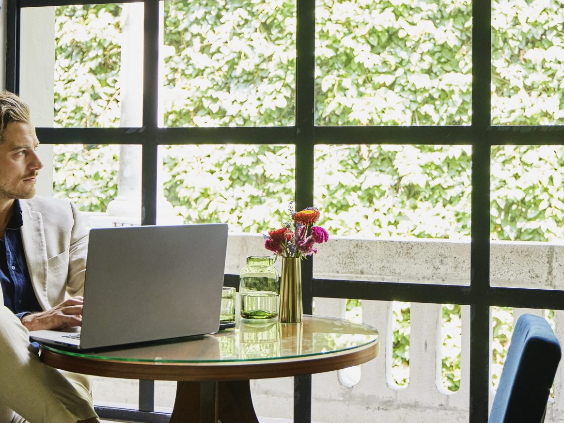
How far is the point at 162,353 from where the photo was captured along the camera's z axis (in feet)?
5.30

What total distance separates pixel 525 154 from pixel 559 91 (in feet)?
1.92

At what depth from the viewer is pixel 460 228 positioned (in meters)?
5.53

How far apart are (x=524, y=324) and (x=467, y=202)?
155 inches

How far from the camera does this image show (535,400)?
1.47 meters

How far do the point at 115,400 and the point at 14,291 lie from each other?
2.85 meters

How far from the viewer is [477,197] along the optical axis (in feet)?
7.32

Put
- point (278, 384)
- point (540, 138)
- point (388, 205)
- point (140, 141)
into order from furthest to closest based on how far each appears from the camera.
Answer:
point (388, 205)
point (278, 384)
point (140, 141)
point (540, 138)

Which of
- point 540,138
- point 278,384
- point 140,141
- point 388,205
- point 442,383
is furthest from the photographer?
point 388,205

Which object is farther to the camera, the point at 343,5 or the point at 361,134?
the point at 343,5

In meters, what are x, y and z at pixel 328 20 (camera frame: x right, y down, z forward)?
(0.35, -1.42, 6.11)

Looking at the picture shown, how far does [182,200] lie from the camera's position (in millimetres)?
5968

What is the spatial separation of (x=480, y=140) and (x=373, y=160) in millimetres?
3391

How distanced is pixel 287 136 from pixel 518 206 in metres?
3.38

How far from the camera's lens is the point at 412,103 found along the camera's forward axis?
5747 mm

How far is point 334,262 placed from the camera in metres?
4.39

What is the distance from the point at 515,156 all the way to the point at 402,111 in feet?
2.81

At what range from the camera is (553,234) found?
539cm

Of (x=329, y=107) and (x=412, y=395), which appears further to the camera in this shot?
(x=329, y=107)

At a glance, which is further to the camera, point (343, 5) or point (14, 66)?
point (343, 5)

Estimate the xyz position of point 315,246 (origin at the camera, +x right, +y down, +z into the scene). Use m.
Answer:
(0.09, 0.09, 2.06)

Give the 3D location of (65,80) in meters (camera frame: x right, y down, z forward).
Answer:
(-1.58, -0.96, 6.18)

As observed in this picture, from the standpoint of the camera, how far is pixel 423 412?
11.8 ft
